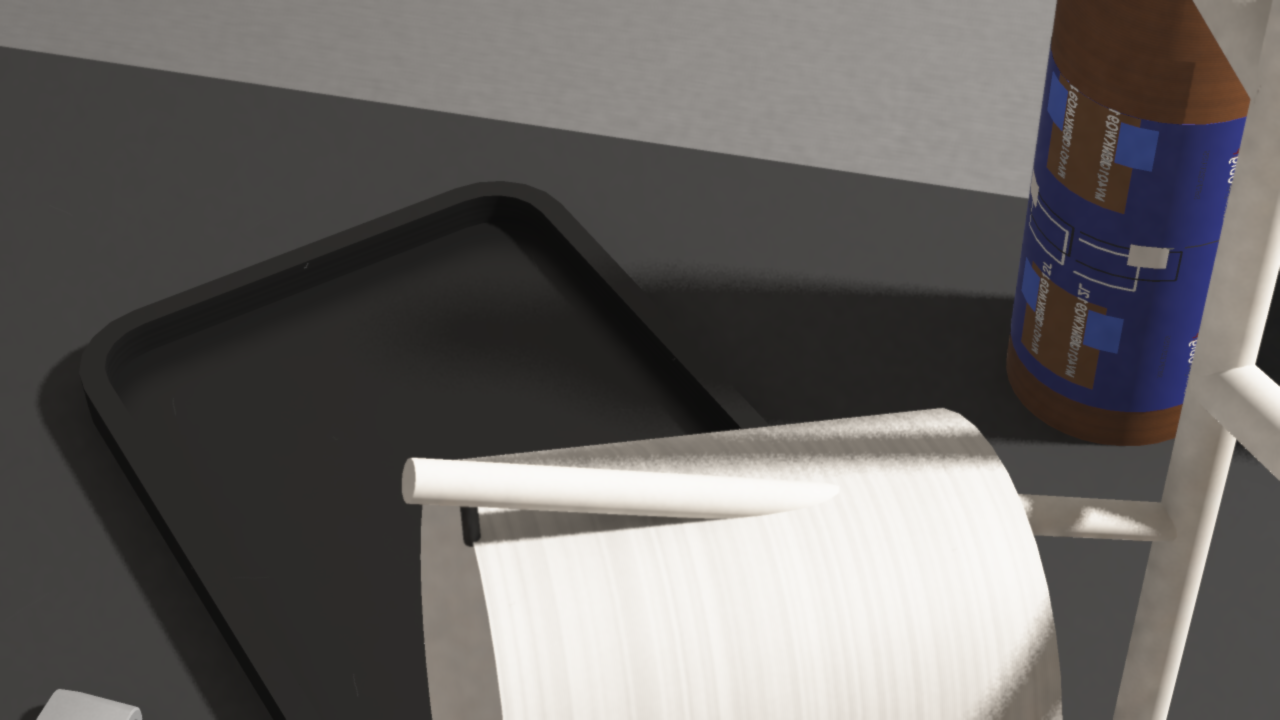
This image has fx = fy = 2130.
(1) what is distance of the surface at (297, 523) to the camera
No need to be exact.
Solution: It's 641 millimetres away.
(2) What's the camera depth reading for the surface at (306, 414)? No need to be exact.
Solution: Depth: 675 millimetres.
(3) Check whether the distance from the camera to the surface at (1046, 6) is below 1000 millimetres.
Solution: nope
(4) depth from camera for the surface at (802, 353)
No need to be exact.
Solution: Maybe 697 millimetres.
